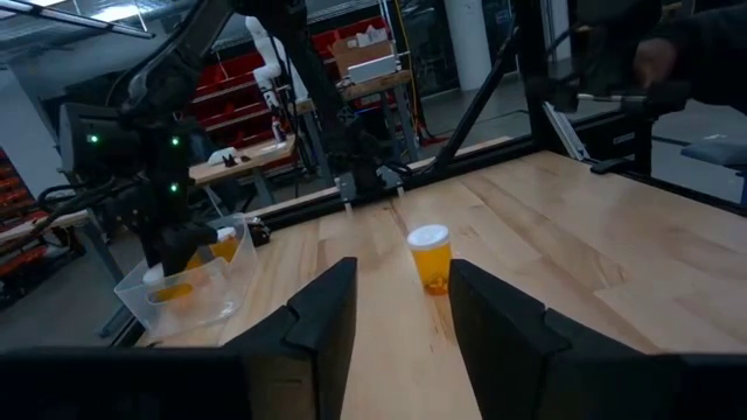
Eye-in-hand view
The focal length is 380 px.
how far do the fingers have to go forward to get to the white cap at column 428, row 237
Approximately 27.1 centimeters.
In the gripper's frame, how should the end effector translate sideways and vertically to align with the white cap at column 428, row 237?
Right by 4.4 centimeters, down by 10.5 centimeters.
